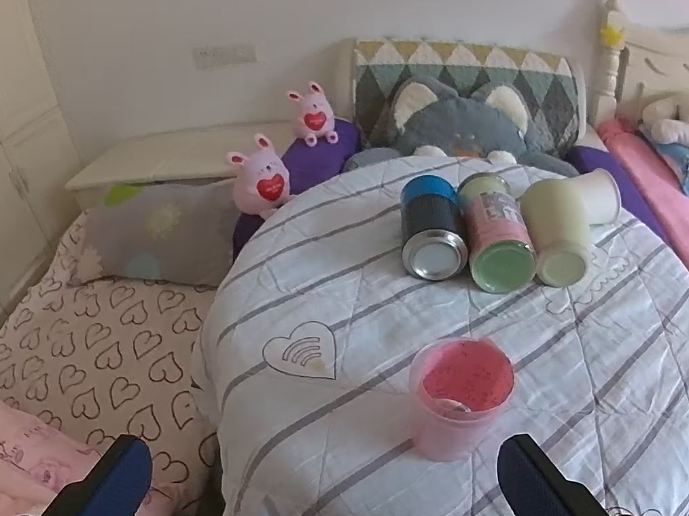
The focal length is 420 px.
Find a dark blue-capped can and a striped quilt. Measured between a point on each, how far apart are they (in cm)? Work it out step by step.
Dark blue-capped can: pixel (434, 246), depth ≈ 37.7 cm
Striped quilt: pixel (317, 322), depth ≈ 38.1 cm
Offset across the image ≈ 13.0 cm
Depth offset = 38.1 - 37.7 = 0.4 cm
Straight-line distance = √(offset across the image² + depth offset²) = √(13.0² + 0.4²) = 13.0 cm
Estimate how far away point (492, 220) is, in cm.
37.1
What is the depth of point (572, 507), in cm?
7.3
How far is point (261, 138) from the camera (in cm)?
72.3
